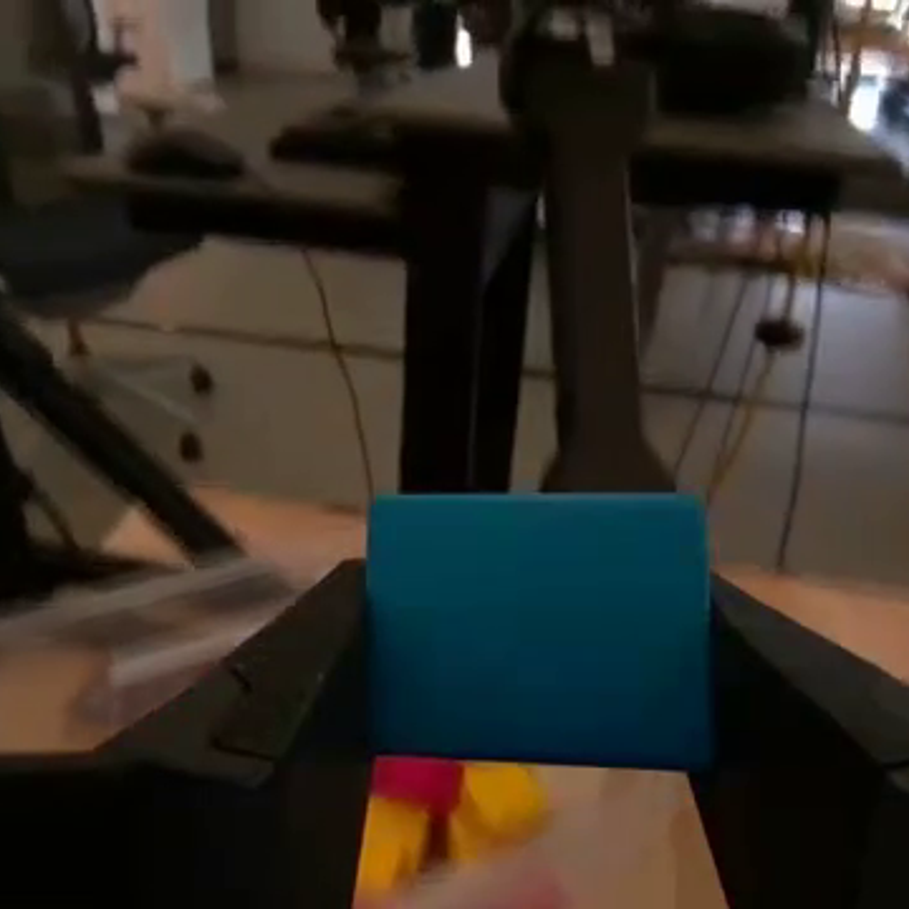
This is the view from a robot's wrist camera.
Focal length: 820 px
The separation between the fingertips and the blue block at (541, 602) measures 2.0 cm.
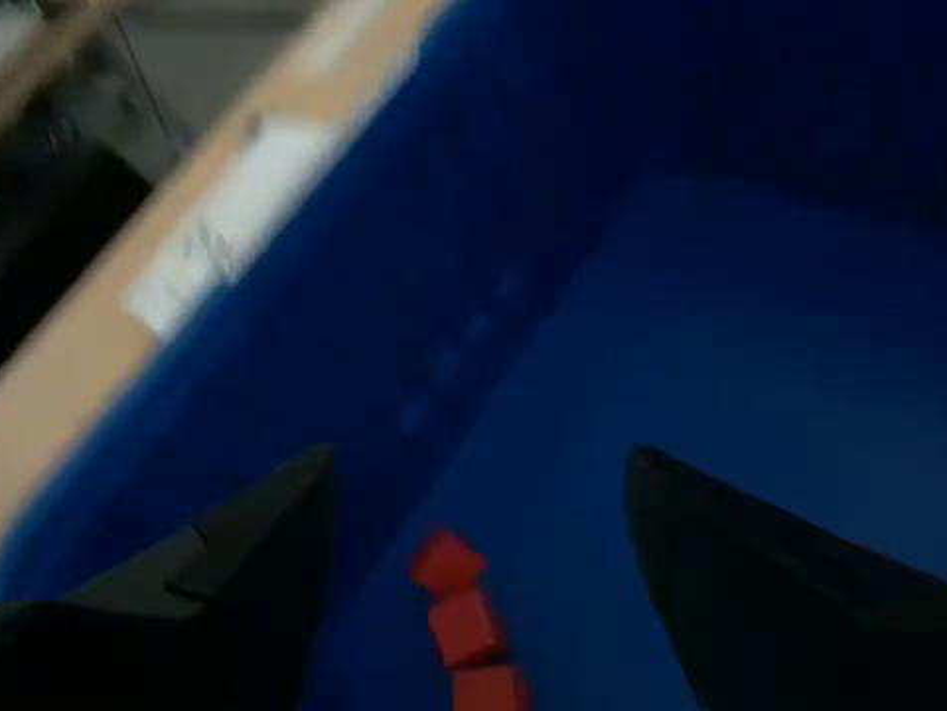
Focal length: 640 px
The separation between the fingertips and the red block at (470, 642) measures 23.7 cm.
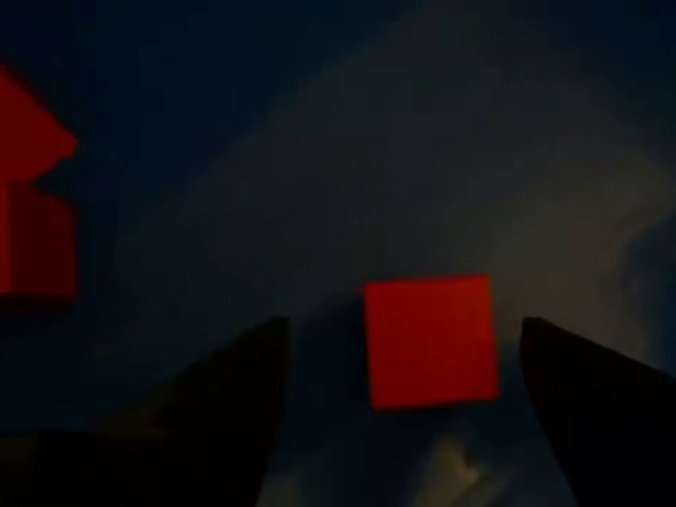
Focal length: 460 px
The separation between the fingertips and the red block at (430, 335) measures 0.8 cm.
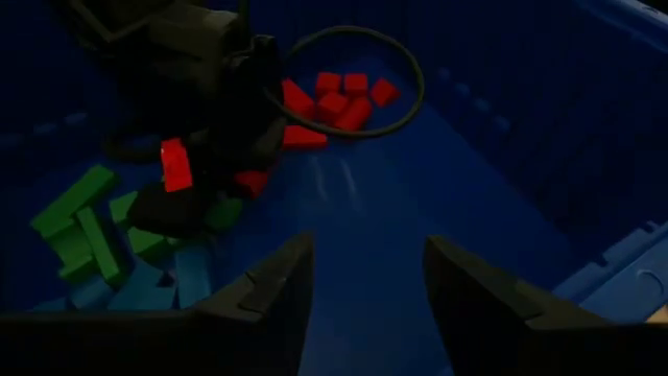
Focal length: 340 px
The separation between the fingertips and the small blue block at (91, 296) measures 31.6 cm.
